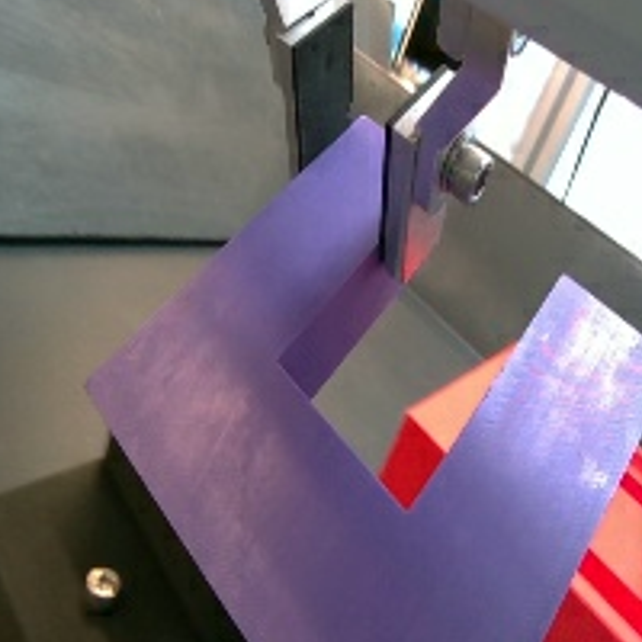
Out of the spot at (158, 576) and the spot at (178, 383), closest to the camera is the spot at (178, 383).
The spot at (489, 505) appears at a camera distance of six inches.
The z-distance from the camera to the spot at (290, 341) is seven inches.
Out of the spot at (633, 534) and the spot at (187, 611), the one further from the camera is the spot at (633, 534).
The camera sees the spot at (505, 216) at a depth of twenty-one inches.
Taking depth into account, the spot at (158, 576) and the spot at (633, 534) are eleven inches apart.
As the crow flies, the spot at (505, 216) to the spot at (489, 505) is seventeen inches.
